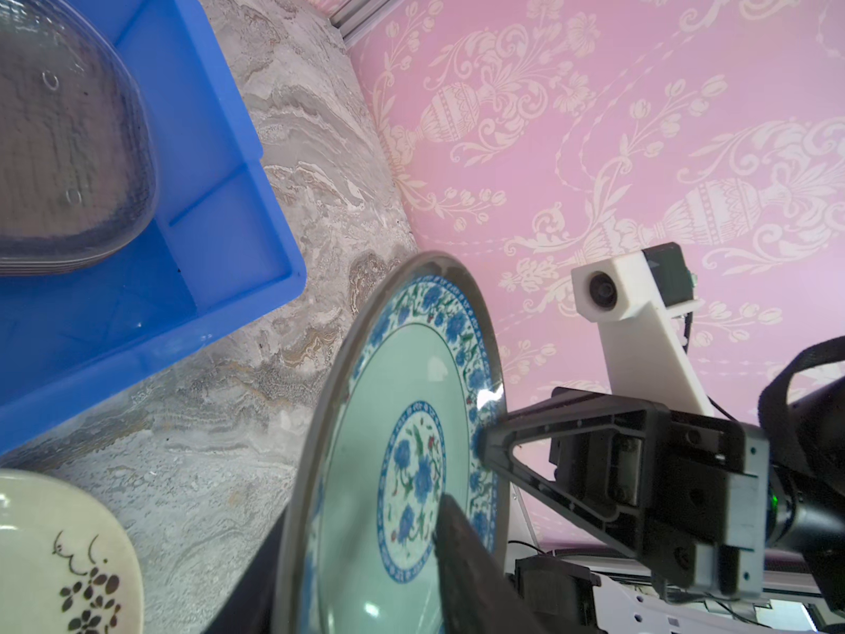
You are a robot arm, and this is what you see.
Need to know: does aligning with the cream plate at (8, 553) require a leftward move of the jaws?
Yes.
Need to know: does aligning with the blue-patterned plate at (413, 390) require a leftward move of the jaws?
No.
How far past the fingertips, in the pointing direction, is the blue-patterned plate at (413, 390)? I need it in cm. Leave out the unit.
3.6
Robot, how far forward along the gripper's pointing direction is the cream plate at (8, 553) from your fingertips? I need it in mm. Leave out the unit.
33
